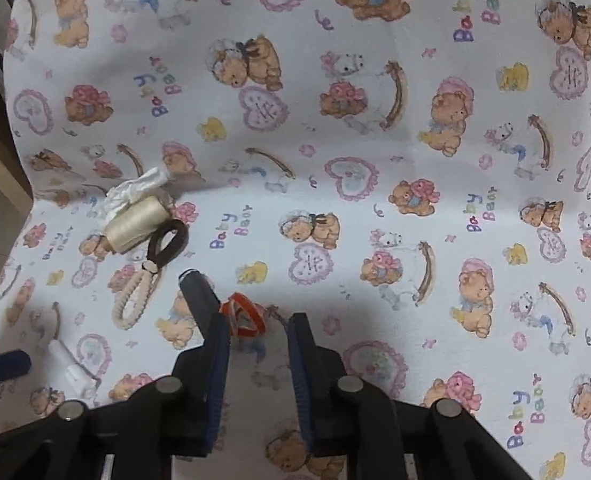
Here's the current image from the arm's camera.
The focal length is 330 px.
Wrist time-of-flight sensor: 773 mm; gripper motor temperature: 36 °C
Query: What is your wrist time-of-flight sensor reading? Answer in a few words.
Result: 773 mm
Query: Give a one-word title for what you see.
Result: Clutter
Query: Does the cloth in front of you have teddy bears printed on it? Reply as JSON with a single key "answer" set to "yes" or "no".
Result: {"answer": "yes"}
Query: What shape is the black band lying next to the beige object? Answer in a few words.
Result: A ring or loop
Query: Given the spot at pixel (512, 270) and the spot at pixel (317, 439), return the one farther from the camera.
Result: the spot at pixel (512, 270)
